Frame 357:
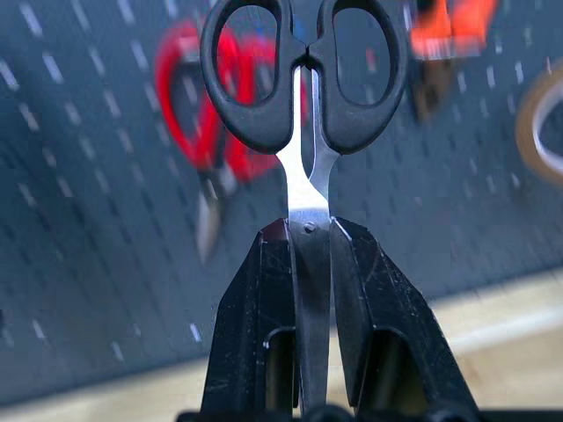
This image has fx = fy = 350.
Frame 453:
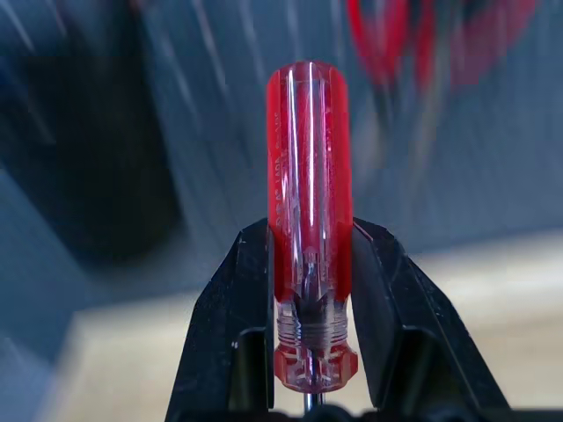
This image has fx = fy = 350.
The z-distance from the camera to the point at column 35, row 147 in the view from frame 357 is 22.6 cm.
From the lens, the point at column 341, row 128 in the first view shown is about 9.4 cm away.
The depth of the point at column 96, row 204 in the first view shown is 25.3 cm.
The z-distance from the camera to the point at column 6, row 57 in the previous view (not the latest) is 20.0 cm.
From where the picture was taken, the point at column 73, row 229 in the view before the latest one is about 25.9 cm away.
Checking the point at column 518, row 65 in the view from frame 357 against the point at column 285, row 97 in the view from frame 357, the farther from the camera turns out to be the point at column 518, row 65 in the view from frame 357.
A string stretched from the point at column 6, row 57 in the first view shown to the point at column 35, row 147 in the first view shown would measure 5.4 cm.
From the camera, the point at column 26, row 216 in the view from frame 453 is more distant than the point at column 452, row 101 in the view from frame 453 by 5.6 cm.
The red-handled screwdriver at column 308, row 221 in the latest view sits 9.2 cm from the camera.
